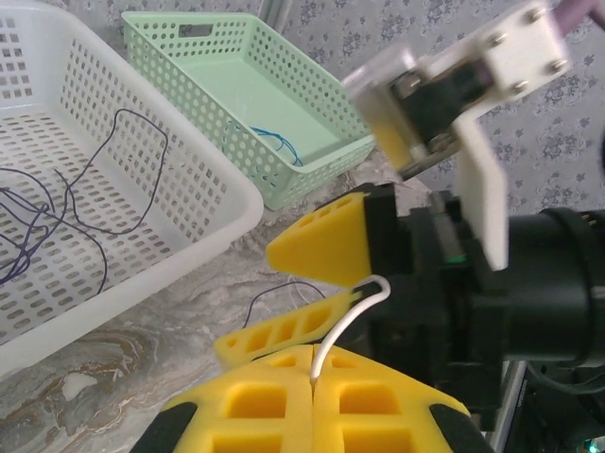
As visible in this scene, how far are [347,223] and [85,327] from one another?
154 millimetres

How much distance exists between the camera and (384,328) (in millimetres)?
100

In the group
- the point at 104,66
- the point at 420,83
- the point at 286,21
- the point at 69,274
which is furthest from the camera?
the point at 286,21

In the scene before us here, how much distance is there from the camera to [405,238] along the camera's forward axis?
19.0 cm

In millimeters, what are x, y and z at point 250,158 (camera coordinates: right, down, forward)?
(-67, -83, 444)

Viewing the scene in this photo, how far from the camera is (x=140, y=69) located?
507mm

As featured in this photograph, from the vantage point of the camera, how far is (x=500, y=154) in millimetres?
637

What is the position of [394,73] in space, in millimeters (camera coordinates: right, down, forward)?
(25, -44, 106)

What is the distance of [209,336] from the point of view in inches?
13.15

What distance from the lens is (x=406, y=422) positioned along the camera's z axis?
0.192 feet

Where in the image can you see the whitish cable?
(342,319)

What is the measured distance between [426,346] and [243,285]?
30.0 cm

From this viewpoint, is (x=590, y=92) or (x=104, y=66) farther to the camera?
(x=590, y=92)

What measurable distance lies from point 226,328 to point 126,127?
229mm

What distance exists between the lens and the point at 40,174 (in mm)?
365

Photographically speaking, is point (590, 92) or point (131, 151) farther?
point (590, 92)

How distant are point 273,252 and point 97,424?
0.620ft

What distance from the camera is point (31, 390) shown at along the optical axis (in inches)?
10.19
